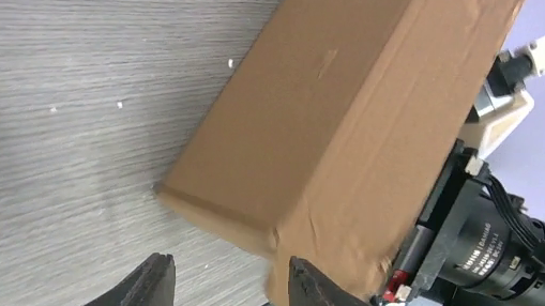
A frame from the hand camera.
left or right from the fingertips to the cardboard at (314, 158): Right
end effector advance needed to reach the cardboard at (314, 158): 69 millimeters
